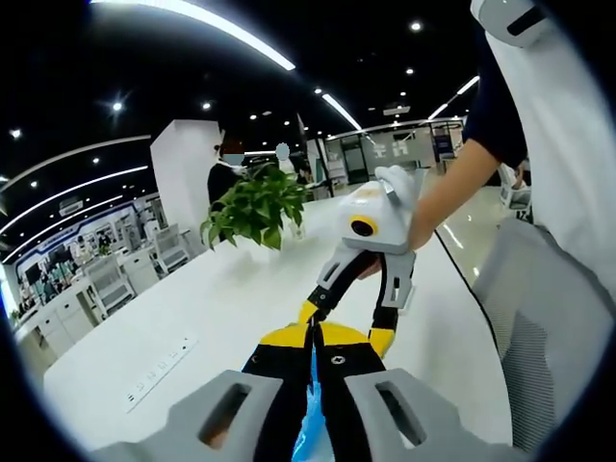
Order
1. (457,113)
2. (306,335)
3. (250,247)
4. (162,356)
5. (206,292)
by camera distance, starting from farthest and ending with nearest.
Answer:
(457,113) → (250,247) → (206,292) → (162,356) → (306,335)

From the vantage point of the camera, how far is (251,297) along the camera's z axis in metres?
0.515

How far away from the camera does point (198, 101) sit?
2496mm

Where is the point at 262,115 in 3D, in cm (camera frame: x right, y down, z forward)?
(-108.8, -257.7, 384.9)

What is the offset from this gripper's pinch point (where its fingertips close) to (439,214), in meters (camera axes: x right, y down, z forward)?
(0.162, -0.082, 0.110)

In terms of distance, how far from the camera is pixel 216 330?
0.395 metres

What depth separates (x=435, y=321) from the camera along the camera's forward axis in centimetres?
27.7

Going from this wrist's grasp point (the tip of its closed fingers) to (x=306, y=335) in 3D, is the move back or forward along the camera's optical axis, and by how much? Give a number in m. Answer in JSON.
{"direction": "back", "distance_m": 0.018}

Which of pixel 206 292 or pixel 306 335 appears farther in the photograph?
pixel 206 292

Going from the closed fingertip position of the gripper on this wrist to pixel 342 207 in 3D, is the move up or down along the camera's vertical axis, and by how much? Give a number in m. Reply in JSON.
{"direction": "up", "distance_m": 0.082}

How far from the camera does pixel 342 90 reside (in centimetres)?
364.4

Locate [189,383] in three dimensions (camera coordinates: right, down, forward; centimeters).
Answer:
(-22.3, 27.6, 24.0)

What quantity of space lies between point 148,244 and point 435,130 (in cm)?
689.1

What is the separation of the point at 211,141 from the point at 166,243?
1.968 metres

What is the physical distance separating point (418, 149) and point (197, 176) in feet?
17.502

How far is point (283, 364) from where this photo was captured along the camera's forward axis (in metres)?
0.066

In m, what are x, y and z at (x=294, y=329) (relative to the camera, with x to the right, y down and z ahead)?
(-0.010, 0.053, 0.101)

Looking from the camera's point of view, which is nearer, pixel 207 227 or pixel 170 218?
pixel 207 227

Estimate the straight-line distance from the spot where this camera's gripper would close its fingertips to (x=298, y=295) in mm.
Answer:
381

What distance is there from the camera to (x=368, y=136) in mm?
5071

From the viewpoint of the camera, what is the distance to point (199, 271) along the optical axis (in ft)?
2.623

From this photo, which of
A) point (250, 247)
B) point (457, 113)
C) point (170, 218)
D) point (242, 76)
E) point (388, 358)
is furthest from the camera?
point (457, 113)

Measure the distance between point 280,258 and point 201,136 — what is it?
328.8 centimetres

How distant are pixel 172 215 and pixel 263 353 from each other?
12.239ft

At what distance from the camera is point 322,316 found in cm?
22.4

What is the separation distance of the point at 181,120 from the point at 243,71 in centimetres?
128.7
